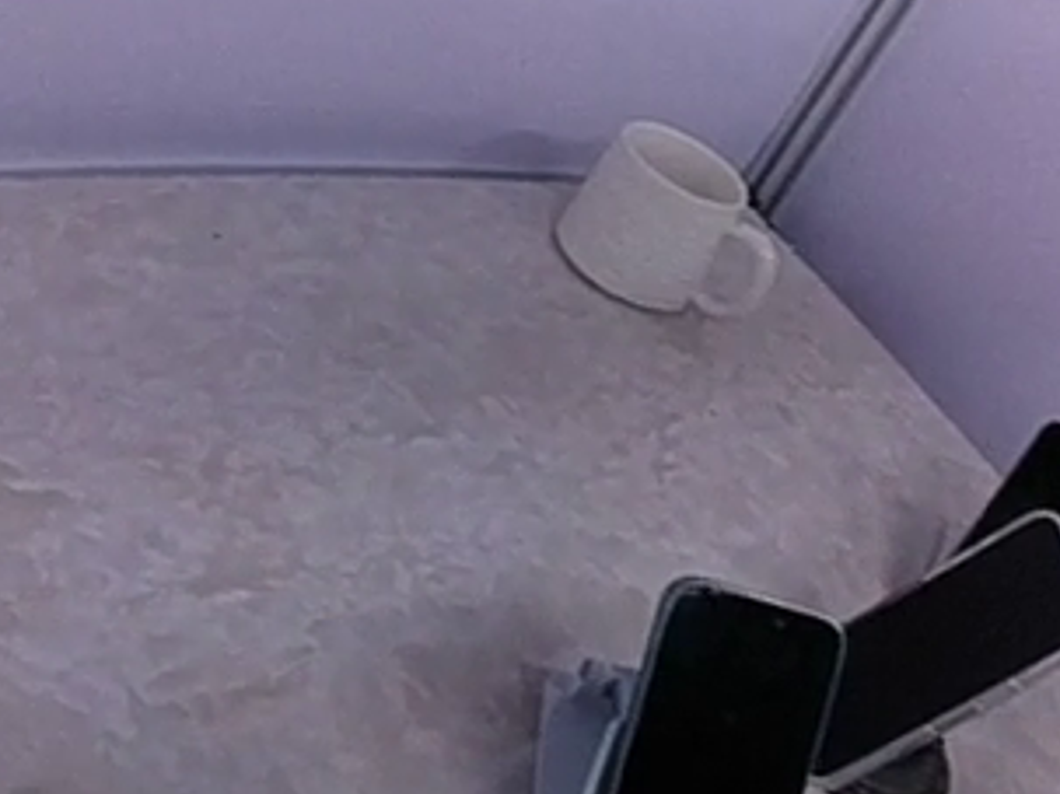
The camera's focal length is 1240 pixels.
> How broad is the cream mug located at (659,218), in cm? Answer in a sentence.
In reality, the cream mug located at (659,218) is 13.5 cm wide.
